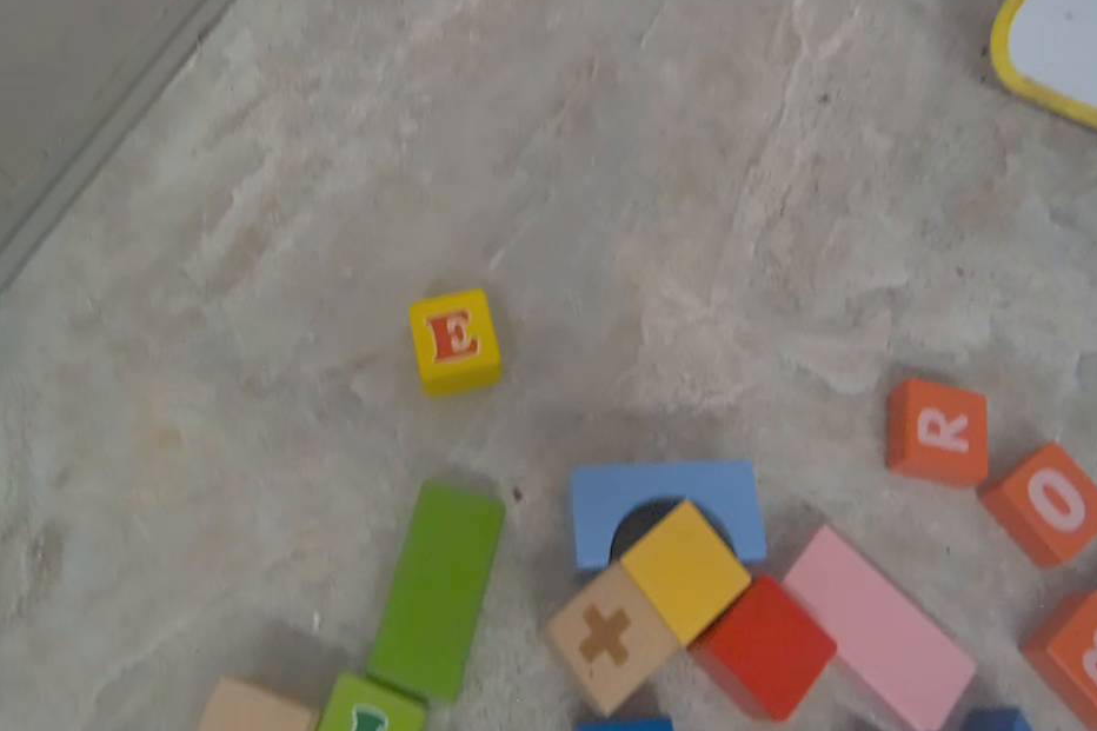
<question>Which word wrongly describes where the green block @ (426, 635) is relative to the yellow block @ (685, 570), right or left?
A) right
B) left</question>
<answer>A) right</answer>
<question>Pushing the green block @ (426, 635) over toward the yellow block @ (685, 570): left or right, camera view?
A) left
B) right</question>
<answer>B) right</answer>
